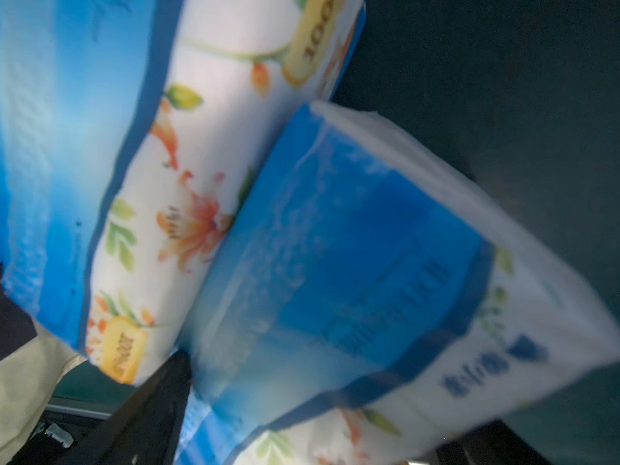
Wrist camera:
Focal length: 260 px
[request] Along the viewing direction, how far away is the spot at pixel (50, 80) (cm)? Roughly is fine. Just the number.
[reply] 5
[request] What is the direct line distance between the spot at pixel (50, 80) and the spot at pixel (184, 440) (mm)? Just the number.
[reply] 110
